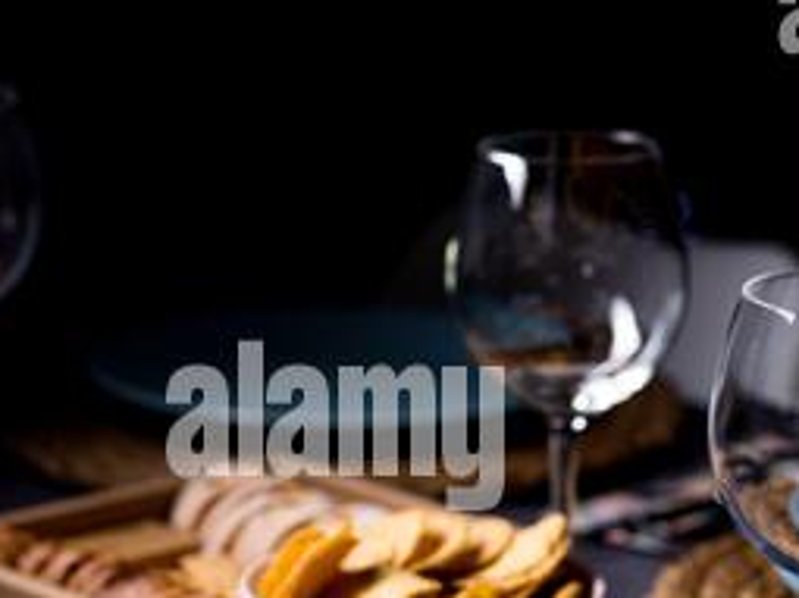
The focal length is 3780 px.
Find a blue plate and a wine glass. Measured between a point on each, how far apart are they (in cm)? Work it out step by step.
Blue plate: at (283, 345), depth ≈ 212.7 cm
Wine glass: at (568, 277), depth ≈ 172.9 cm
Difference in the image plane ≈ 13.7 cm
Depth difference = 212.7 − 172.9 = 39.8 cm
Total distance = √(difference in the image plane² + depth difference²) = √(13.7² + 39.8²) = 42.1 cm
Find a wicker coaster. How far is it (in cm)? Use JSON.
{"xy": [524, 464], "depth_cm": 200.8}
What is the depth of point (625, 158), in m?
1.719
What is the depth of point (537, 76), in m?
2.526
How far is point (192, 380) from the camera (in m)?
2.034
